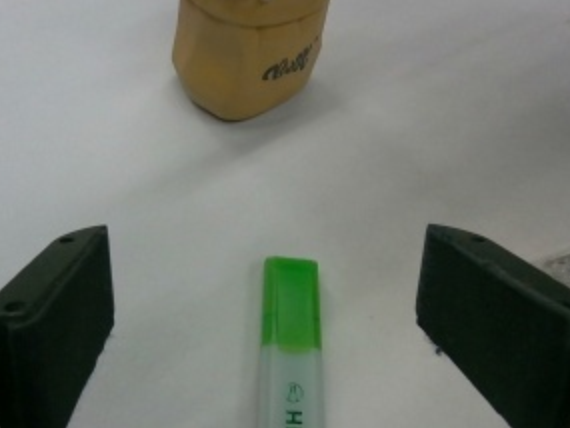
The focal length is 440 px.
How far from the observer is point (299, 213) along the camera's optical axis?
220 mm

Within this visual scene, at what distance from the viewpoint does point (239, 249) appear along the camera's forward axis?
0.203 m

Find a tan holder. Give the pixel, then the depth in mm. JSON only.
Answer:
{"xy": [249, 57], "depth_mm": 210}

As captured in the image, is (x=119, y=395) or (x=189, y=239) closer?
(x=119, y=395)

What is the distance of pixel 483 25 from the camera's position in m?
0.337

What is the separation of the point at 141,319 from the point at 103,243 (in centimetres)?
9.8

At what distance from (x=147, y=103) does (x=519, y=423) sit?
0.227 metres

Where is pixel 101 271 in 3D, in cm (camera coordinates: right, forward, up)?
(-3.9, 8.8, -1.2)

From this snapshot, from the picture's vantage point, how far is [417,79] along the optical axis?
0.292m

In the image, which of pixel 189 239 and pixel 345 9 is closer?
pixel 189 239

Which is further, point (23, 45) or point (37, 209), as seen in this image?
point (23, 45)

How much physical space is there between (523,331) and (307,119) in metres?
0.196

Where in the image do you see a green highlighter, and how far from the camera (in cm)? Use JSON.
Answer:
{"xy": [291, 361], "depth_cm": 16.7}

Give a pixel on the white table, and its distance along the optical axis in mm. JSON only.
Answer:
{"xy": [9, 161], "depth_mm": 207}

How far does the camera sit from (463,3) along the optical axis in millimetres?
351

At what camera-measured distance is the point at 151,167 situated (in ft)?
0.722

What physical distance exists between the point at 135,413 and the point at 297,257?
0.096 metres

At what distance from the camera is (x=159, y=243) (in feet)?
0.648

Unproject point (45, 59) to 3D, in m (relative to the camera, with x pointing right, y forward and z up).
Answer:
(-0.147, 0.250, 0.095)

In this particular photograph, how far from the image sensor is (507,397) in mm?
81
